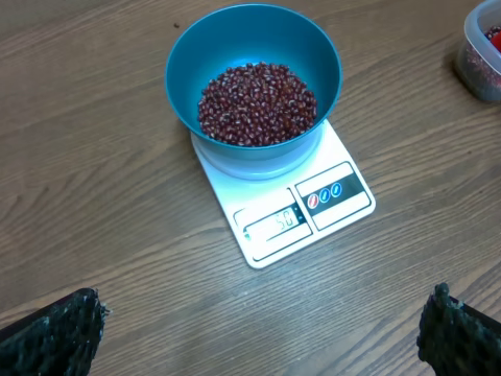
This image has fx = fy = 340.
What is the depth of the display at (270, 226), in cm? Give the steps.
Actual size ≈ 5.3 cm
Edge pixels: (250, 236), (296, 214)
Size in pixels = sqrt((296 - 250)^2 + (236 - 214)^2) = 51 px
Distance = focal length * actual size / size in pixels = 340 * 5.3 / 51 = 35.3 cm
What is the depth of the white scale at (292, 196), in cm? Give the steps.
Actual size ≈ 15.1 cm
Edge pixels: (221, 204), (344, 146)
Size in pixels = sqrt((344 - 221)^2 + (204 - 146)^2) = 136 px
Distance = focal length * actual size / size in pixels = 340 * 15.1 / 136 = 37.8 cm
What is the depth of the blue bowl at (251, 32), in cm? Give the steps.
Actual size ≈ 16.6 cm
Edge pixels: (193, 132), (315, 23)
Size in pixels = sqrt((315 - 193)^2 + (132 - 23)^2) = 164 px
Distance = focal length * actual size / size in pixels = 340 * 16.6 / 164 = 34.4 cm
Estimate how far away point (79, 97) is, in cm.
43.4
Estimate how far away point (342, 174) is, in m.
0.372
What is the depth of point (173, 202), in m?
0.383
